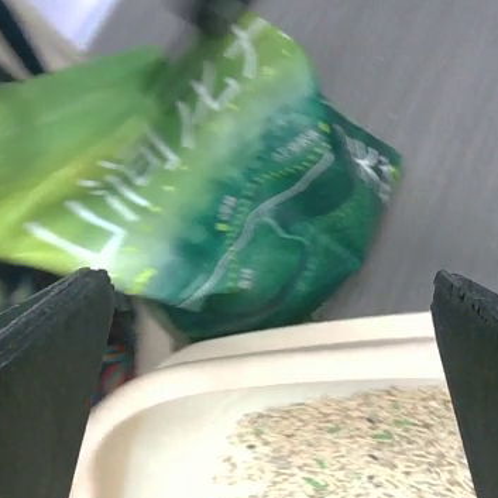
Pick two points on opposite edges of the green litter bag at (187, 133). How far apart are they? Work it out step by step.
Physical size ≈ 13.2 cm
Endpoints: (124, 291), (227, 37)
Size in pixels = √((227 - 124)² + (291 - 37)²) = 274 px
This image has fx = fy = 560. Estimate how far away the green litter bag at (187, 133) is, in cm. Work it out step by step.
Depth = focal length · physical size / size in pixels = 560 · 13.2 / 274 = 27.0 cm
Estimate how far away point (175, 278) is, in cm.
26.5
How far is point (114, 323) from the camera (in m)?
0.381
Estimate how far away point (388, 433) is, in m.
0.333
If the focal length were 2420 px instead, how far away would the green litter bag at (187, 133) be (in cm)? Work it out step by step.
Depth = focal length · physical size / size in pixels = 2420 · 13.2 / 274 = 116.6 cm
